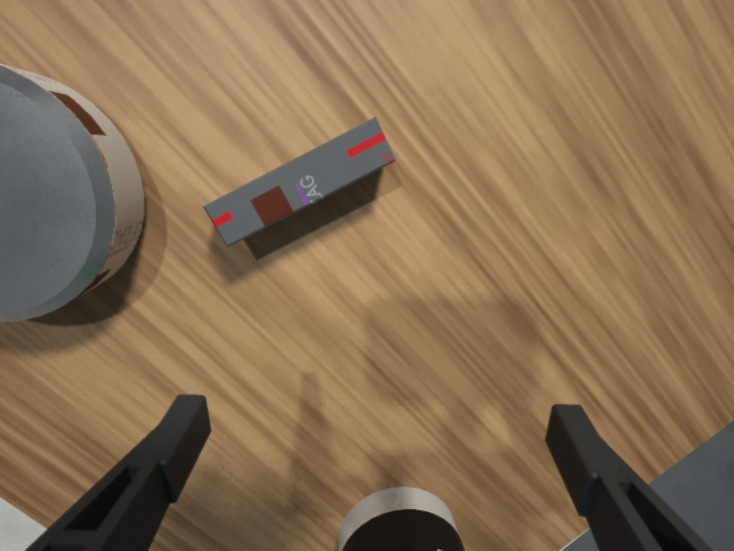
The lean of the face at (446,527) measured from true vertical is 1°.
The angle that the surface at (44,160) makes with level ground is 0°.
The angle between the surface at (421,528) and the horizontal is 90°.
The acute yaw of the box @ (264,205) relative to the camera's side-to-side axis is 26°.
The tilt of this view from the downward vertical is 16°.
